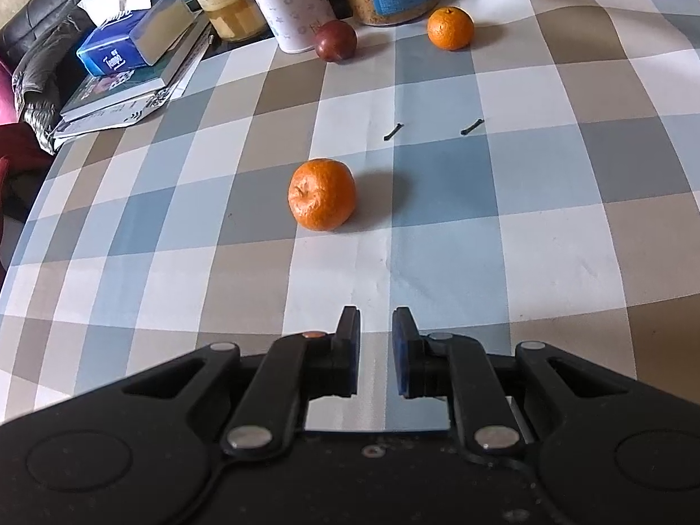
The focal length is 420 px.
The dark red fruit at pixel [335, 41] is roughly 36 mm across.
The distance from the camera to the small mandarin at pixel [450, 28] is 303 mm.
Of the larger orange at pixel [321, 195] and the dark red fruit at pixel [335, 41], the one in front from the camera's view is the larger orange.
